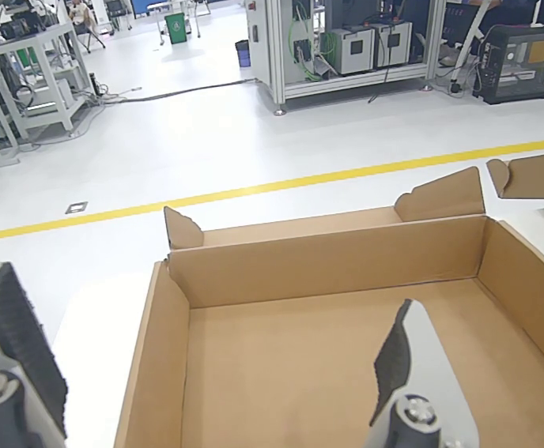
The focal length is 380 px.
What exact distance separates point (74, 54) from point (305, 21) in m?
2.530

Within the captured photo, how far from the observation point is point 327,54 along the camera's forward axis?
3.189 metres

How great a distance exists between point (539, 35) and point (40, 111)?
3.838 m

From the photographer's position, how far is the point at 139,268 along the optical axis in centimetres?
165.9

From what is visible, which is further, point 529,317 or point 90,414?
point 529,317

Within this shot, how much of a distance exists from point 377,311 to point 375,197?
65.82 inches

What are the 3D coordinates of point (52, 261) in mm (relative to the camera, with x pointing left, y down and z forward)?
(1106, 173, 1758)

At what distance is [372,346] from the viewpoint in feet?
1.105

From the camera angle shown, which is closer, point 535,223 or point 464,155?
point 535,223

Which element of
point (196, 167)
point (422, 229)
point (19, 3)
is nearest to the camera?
point (422, 229)

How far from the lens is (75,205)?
221.2 cm

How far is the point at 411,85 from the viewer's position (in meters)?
3.268

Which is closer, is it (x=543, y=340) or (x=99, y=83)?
(x=543, y=340)

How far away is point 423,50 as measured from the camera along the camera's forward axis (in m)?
3.236

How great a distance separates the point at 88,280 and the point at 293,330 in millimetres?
1532

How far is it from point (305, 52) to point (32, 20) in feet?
7.721

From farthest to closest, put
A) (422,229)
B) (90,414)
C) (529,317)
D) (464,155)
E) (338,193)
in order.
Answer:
(464,155), (338,193), (422,229), (529,317), (90,414)

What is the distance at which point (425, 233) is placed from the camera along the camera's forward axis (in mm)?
386

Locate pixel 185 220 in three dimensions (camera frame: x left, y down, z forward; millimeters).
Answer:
(97, -4, 425)

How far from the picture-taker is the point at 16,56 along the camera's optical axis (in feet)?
10.439

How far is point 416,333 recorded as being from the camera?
0.364ft

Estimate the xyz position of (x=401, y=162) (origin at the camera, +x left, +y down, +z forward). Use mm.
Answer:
(-692, -325, 2254)

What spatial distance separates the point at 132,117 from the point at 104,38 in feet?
11.120
